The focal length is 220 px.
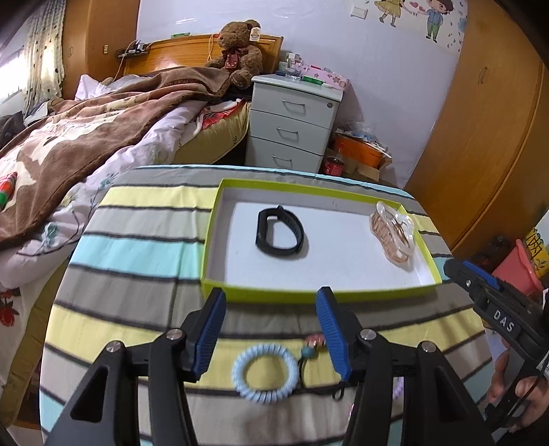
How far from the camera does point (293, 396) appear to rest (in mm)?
135

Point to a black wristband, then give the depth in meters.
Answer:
(280, 231), 0.261 meters

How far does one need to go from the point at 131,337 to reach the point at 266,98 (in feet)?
3.261

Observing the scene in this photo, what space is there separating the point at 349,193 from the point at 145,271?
278 millimetres

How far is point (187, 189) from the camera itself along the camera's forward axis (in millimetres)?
294

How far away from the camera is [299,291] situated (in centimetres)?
17.3

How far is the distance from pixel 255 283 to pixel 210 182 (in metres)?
0.179

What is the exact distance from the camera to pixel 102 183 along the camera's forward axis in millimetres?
369

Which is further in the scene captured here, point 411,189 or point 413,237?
point 411,189

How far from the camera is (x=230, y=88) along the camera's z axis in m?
0.929

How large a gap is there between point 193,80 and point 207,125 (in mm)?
311

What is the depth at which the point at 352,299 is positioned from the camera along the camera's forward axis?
0.196 m

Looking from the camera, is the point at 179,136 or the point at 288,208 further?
the point at 179,136

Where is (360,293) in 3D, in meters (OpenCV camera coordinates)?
(0.083, 0.066, 0.187)

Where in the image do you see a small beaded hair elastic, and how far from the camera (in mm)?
[310, 346], 161 mm

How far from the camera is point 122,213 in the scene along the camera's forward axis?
24.0cm

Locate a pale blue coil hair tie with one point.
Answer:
(264, 377)

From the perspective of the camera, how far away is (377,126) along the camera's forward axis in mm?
1183

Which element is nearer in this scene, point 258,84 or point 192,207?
point 192,207

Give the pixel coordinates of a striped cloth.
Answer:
(139, 247)

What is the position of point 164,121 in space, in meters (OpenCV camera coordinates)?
(-0.345, -0.328, 0.571)
